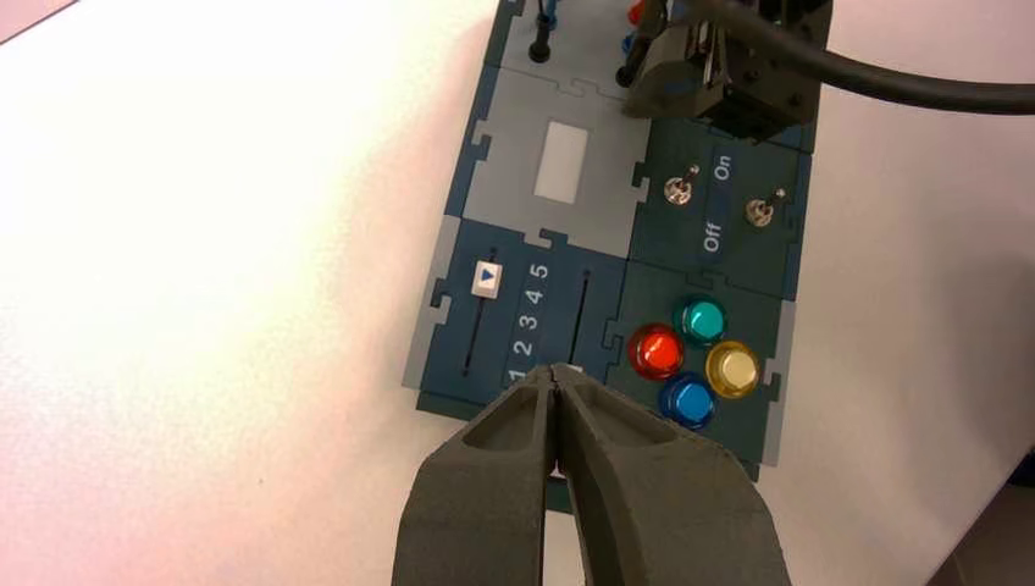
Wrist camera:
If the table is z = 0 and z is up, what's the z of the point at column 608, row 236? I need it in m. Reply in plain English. It's 0.088 metres up.
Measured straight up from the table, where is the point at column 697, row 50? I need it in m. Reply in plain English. Its height is 0.180 metres.
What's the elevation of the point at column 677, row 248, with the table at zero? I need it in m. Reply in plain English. It's 0.087 metres up.
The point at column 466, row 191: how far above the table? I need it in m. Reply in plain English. It's 0.087 metres up.
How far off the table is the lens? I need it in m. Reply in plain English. It's 0.384 metres up.
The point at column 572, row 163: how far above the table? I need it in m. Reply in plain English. It's 0.087 metres up.
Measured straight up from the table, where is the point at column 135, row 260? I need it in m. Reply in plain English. It's 0.000 metres up.
